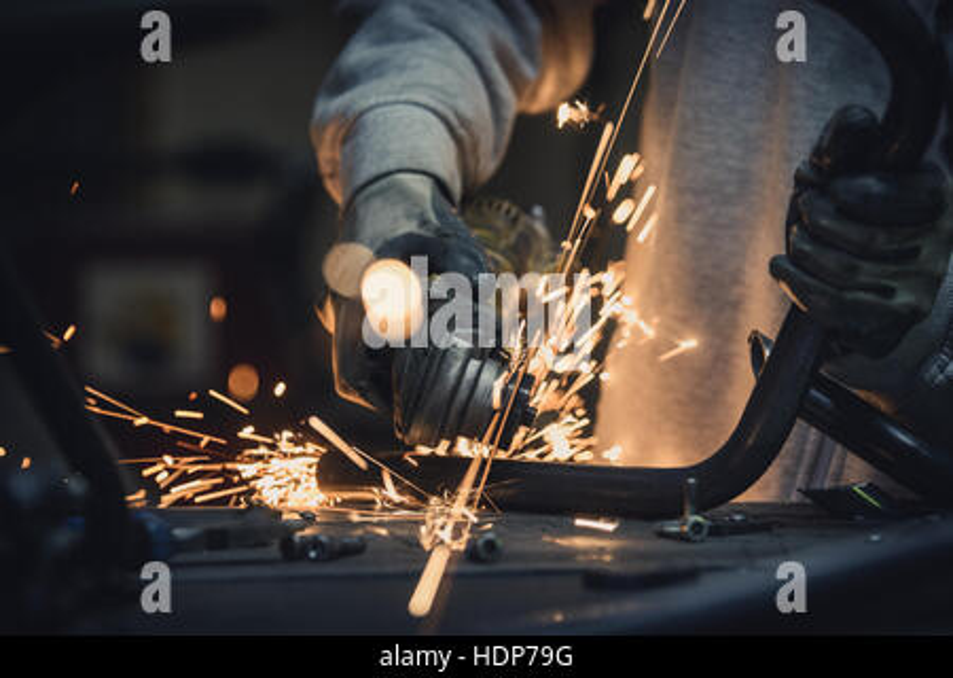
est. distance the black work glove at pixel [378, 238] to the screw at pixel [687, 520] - 28cm
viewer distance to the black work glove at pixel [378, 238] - 90cm
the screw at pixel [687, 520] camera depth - 75cm
